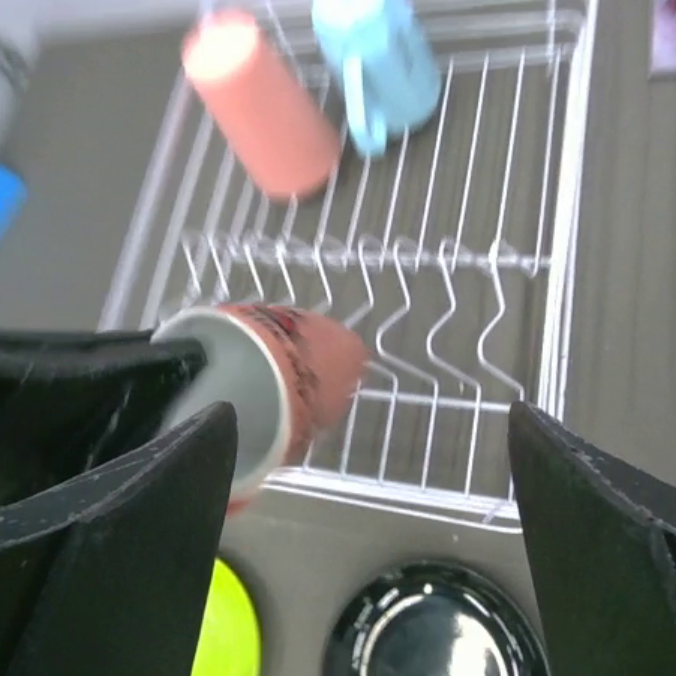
### A laser rangefinder at the camera fires one pulse that strikes both the light blue mug and the cup. Does the reflection off the light blue mug come back earlier?
no

### Reading the picture as a north-up map, is the light blue mug further south than the cup?
no

### Counting pixel rows from the top of the image, which of the light blue mug or the cup has the lower row index?
the light blue mug

